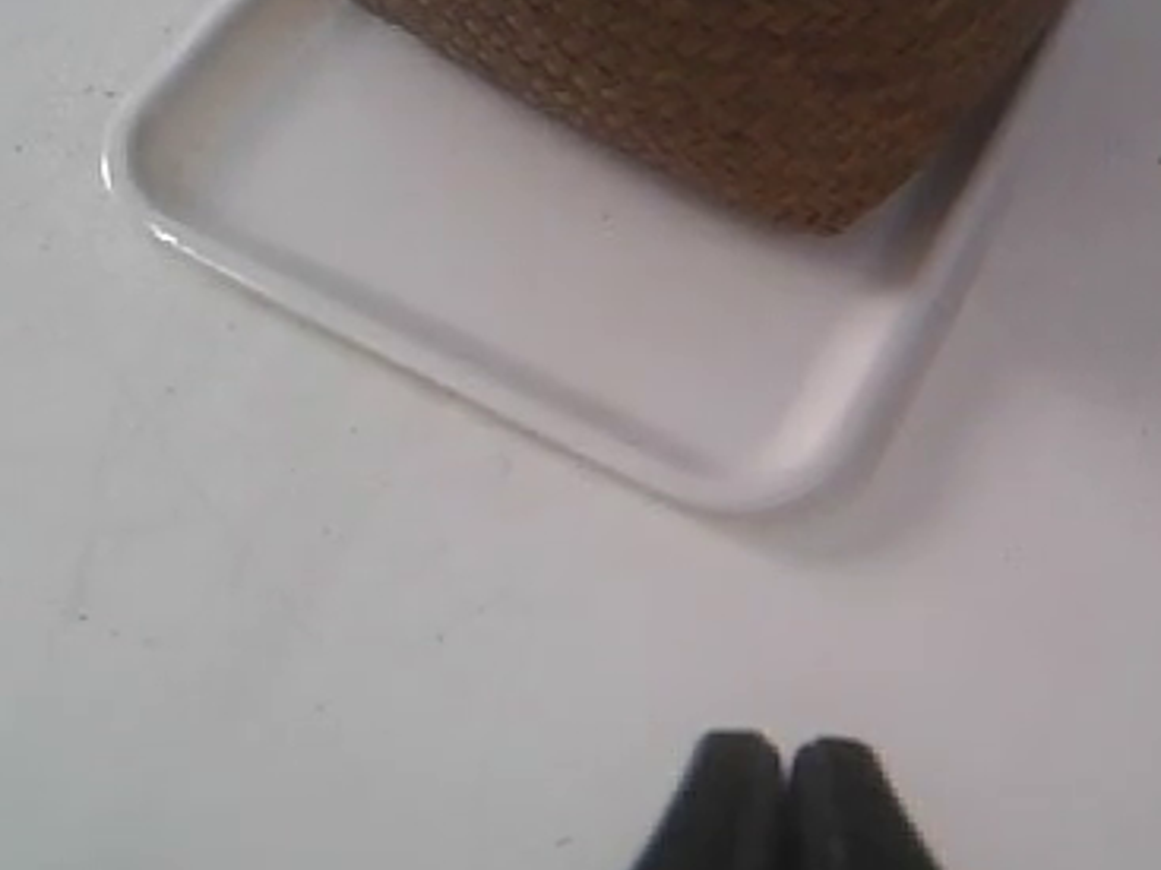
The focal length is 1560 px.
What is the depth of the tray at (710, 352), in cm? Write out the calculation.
Actual span ≈ 21.0 cm
Edge pixels: (113, 127), (947, 309)
Apparent span = √((947 - 113)² + (309 - 127)²) = 854 px
Distance = focal length · actual span / apparent span = 1560 · 21.0 / 854 = 38.4 cm
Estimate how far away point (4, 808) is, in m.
0.311
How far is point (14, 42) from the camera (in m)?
0.397
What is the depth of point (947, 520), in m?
0.361
